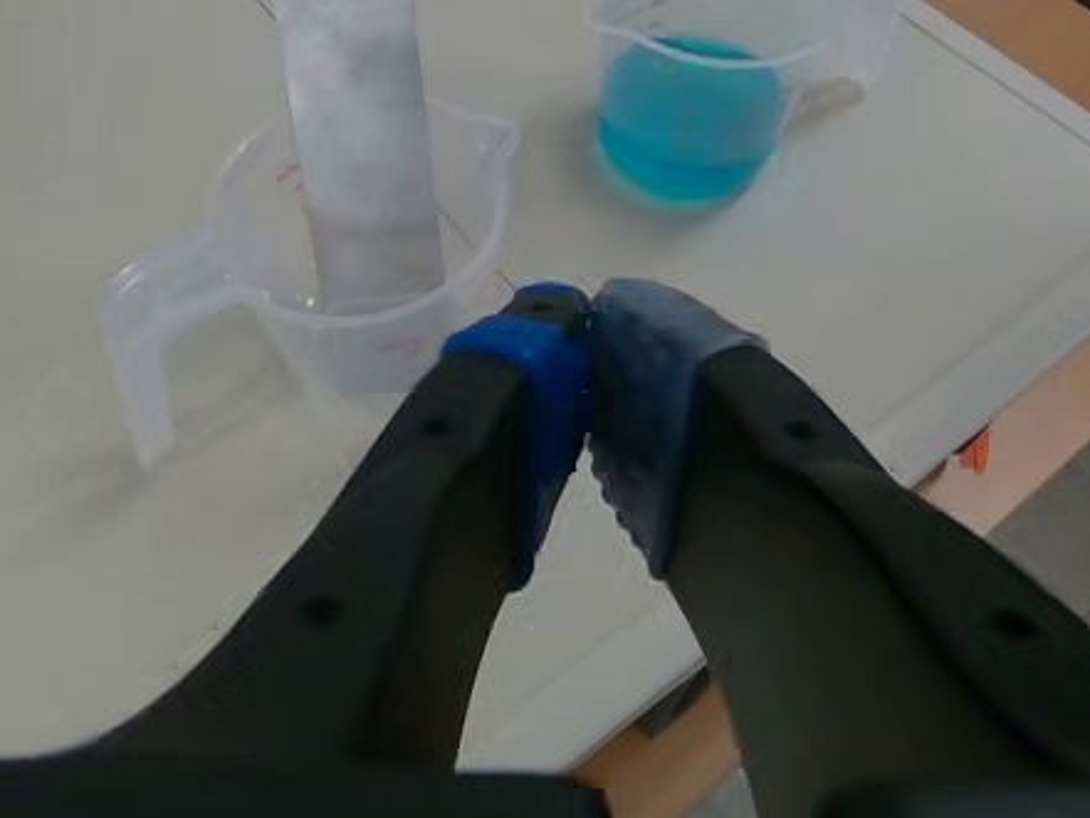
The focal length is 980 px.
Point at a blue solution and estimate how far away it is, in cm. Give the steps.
Position in the image: (688, 132)
Edge pixels: (600, 109), (780, 130)
Size in the image = sqrt((780 - 600)^2 + (130 - 109)^2) = 181 px
Real size ≈ 7.1 cm
Distance from the camera = focal length * real size / size in the image = 980 * 7.1 / 181 = 38.4 cm
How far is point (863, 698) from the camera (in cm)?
7.3
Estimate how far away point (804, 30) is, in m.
0.392
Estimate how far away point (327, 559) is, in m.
0.074
